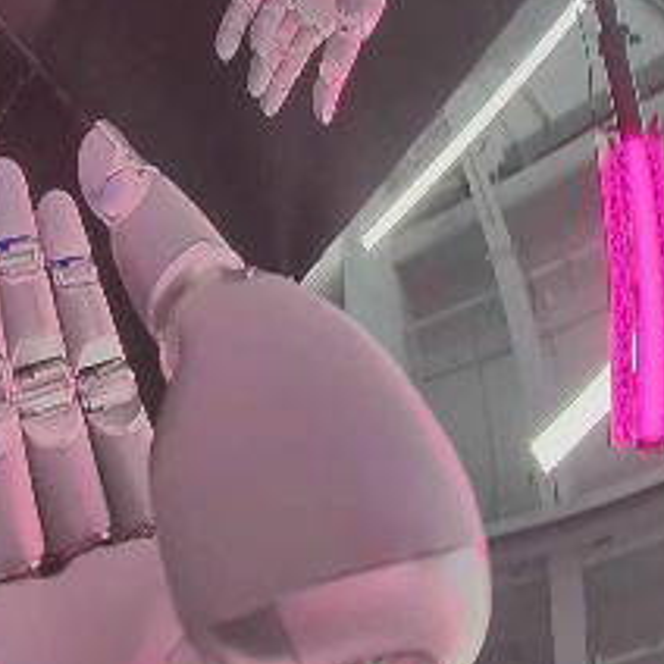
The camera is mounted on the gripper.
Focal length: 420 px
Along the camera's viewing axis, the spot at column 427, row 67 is 128 cm out.
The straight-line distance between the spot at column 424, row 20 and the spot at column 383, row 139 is 33 cm.
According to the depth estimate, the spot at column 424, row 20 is 118 cm from the camera.
